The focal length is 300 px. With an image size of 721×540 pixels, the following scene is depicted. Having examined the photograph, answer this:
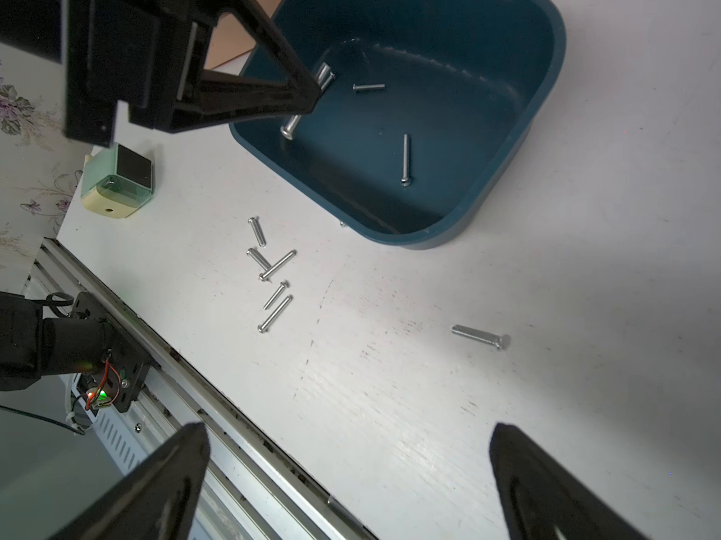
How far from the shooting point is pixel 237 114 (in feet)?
0.479

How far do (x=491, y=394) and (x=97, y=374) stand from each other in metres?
0.453

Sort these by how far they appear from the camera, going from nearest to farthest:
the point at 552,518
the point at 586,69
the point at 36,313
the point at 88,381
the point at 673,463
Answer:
1. the point at 552,518
2. the point at 673,463
3. the point at 586,69
4. the point at 36,313
5. the point at 88,381

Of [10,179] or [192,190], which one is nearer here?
[192,190]

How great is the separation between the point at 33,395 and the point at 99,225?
26.7 centimetres

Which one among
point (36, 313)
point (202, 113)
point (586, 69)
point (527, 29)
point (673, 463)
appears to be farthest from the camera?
point (36, 313)

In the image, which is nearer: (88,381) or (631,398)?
(631,398)

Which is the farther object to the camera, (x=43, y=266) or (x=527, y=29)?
(x=43, y=266)

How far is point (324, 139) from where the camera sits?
0.989 ft

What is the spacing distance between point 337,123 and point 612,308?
10.12 inches

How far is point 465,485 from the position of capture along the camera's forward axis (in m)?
0.207

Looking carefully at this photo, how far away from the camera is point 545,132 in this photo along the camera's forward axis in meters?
0.225

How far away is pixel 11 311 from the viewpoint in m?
0.290

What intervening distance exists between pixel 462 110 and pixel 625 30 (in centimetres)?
10.8

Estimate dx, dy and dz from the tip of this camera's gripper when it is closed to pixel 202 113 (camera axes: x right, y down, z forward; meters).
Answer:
(-0.066, -0.116, 0.037)

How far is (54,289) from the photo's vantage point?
0.470 meters

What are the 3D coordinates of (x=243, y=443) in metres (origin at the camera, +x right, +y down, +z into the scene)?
(-0.111, 0.152, 0.280)

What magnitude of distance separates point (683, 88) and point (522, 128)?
121 mm

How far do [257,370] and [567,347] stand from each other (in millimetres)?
249

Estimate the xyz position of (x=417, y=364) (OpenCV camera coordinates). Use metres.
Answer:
(0.042, 0.066, 0.232)

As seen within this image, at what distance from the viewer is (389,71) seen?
28.5 cm

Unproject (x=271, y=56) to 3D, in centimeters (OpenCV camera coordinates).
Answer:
(-4.6, -10.3, 15.4)

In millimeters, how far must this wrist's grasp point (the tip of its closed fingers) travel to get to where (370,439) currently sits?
158

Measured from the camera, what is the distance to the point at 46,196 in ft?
1.688

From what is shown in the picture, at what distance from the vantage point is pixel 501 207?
22.8 cm

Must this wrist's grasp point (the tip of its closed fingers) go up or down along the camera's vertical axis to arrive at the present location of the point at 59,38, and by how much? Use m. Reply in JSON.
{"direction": "up", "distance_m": 0.124}

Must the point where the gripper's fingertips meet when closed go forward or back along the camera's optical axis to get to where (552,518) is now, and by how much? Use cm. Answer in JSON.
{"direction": "back", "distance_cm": 2.2}
